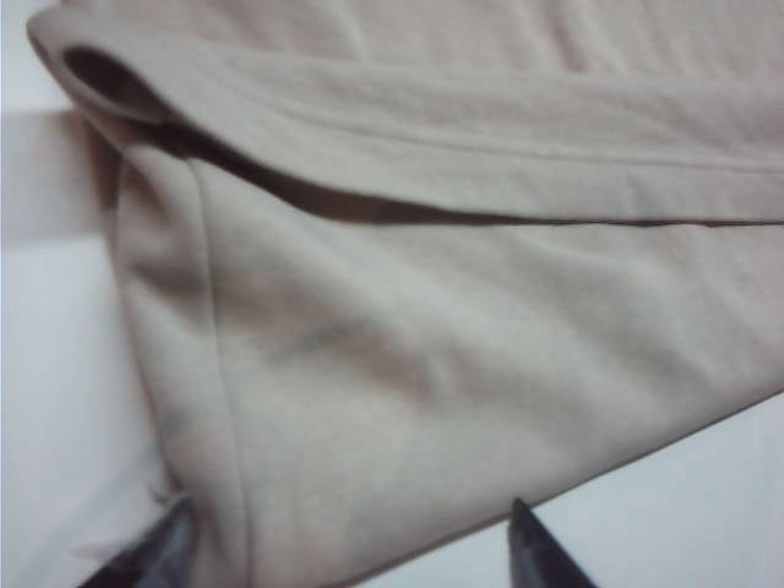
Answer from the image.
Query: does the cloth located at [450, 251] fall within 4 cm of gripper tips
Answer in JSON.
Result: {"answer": false}
